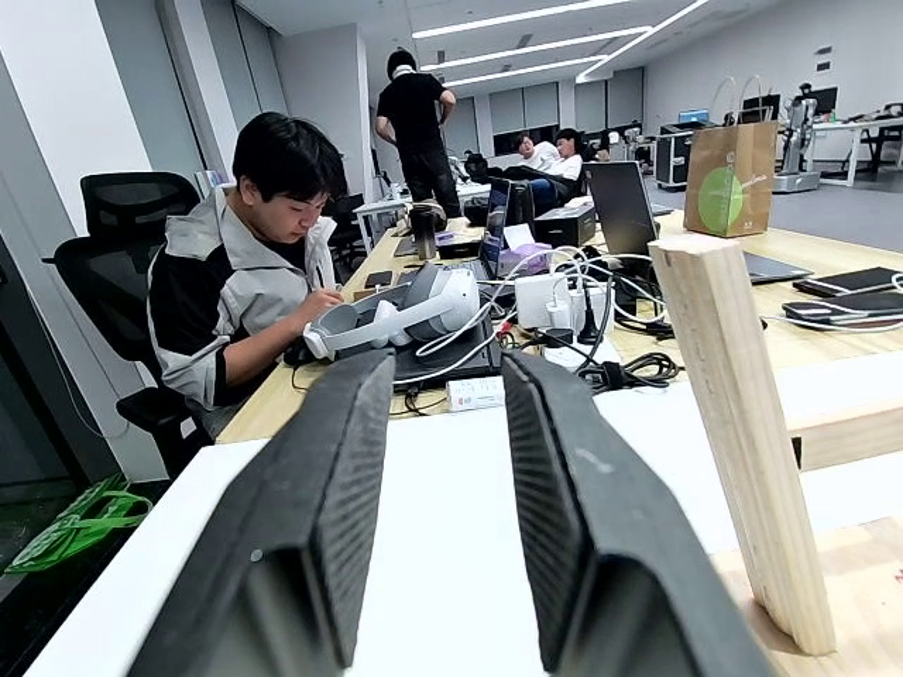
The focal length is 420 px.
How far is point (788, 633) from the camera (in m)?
0.215
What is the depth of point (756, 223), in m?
1.124
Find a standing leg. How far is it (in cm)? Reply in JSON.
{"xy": [742, 436], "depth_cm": 18.1}
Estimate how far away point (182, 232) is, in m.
0.906
